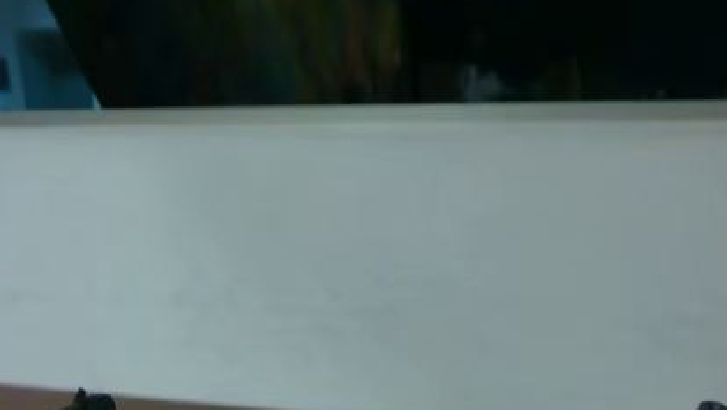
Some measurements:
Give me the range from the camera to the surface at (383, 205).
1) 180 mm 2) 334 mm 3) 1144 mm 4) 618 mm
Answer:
4
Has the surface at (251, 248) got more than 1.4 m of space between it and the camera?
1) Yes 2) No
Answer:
2
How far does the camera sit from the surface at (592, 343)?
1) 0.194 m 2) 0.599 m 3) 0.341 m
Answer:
2
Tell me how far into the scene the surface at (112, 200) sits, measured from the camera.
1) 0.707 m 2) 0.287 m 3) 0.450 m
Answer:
1
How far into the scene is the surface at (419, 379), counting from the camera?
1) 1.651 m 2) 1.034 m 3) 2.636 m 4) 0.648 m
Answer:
4
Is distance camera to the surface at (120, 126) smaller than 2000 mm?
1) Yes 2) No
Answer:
1
